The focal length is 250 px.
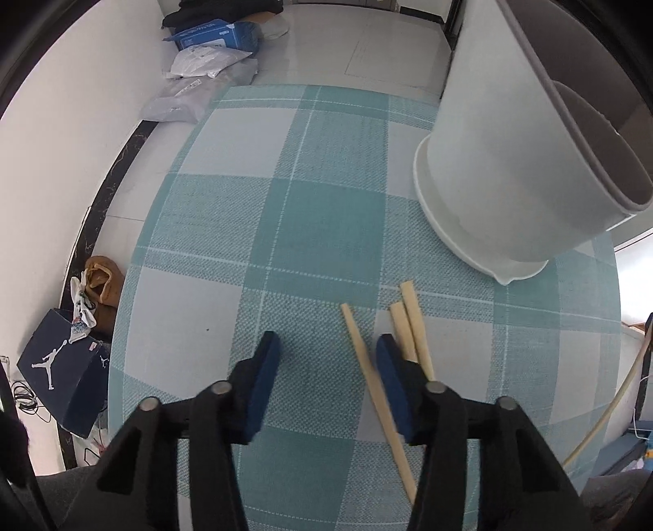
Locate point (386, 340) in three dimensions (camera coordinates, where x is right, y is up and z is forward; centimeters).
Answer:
(2.7, -2.8, 10.9)

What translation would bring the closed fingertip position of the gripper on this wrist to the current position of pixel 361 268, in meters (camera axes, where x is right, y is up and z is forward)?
(0.019, 0.041, 0.003)

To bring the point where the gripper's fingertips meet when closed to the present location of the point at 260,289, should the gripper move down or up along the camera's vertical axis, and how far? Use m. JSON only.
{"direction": "up", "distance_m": 0.029}

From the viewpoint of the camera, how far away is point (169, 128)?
2.293 ft

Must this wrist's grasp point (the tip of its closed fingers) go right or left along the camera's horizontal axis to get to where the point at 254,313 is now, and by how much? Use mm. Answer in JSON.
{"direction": "left", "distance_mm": 37}

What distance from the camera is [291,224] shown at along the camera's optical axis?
0.14 metres

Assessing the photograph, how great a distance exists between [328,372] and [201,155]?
0.17 m

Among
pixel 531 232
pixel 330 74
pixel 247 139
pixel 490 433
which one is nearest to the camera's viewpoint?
pixel 490 433

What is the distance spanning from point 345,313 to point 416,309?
0.124 feet

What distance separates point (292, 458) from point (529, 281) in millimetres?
184

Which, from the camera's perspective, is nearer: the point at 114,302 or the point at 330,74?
the point at 114,302

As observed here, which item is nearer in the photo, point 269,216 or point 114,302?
point 269,216

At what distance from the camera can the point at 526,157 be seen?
2.17 inches

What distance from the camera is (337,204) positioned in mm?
143

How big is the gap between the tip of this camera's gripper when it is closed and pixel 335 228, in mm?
64

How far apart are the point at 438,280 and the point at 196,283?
137 millimetres

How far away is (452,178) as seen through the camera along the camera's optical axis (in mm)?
101

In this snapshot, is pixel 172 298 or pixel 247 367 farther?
pixel 172 298

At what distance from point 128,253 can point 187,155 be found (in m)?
0.65

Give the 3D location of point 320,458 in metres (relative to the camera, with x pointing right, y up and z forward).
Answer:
(-0.003, -0.094, 0.108)

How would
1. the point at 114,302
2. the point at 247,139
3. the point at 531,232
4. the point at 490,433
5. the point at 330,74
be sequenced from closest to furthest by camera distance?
1. the point at 490,433
2. the point at 531,232
3. the point at 247,139
4. the point at 114,302
5. the point at 330,74

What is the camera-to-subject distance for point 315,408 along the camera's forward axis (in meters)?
0.12

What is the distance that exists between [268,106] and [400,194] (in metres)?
0.13

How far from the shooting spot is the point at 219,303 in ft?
0.42

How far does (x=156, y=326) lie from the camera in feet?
0.40

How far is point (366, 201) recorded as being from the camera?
0.14m

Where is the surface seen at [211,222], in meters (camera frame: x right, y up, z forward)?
(-0.070, 0.034, 0.139)
